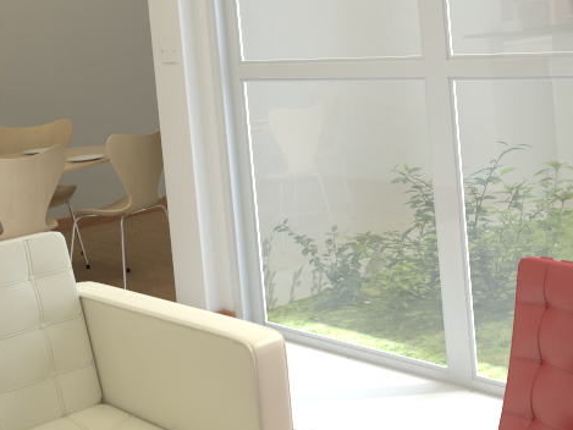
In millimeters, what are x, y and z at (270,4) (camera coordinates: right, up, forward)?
(-74, 923, 4719)

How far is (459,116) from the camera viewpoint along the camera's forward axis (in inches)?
157

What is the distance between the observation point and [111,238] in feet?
25.6

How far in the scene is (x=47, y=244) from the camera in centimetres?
317

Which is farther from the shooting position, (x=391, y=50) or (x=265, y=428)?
(x=391, y=50)

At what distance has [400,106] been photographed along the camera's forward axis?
13.8 ft

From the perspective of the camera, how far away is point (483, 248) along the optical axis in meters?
4.02

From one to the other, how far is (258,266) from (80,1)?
376 cm

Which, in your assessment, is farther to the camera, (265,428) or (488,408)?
(488,408)

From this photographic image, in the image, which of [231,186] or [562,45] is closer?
[562,45]

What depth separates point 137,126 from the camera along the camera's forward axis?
8.54m

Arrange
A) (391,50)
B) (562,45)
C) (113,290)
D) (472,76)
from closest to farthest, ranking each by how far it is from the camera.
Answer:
1. (113,290)
2. (562,45)
3. (472,76)
4. (391,50)

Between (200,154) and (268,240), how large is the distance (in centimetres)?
52

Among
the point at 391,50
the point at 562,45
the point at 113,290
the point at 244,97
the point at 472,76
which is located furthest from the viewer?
the point at 244,97

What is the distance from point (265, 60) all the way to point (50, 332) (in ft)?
6.65

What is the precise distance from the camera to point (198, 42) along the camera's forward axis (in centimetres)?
508

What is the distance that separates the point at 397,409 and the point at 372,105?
1.18m

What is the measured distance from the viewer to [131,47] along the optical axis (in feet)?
27.6

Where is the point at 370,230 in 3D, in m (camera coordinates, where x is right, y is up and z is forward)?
(0.35, -0.06, 4.49)

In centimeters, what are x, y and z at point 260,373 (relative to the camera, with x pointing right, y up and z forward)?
(-6, -36, 261)

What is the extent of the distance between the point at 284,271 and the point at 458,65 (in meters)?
1.49

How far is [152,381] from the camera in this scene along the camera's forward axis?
2.97m

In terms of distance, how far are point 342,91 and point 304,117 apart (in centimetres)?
29
